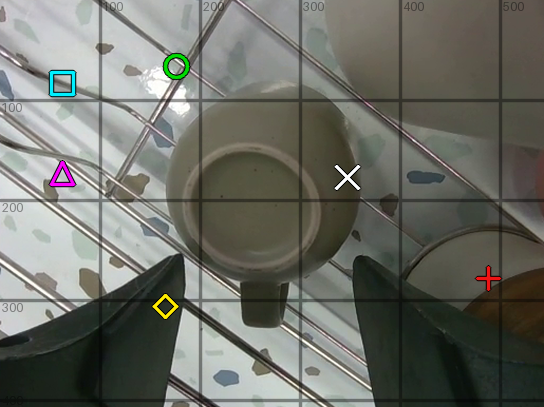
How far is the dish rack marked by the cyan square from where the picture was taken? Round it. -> 0.20 m
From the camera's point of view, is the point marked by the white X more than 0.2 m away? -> Nope
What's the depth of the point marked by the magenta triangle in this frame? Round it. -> 0.22 m
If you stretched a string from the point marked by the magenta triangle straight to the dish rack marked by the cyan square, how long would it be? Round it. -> 0.05 m
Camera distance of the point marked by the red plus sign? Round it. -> 0.14 m
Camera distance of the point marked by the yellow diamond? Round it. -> 0.12 m
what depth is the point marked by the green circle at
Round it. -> 0.19 m
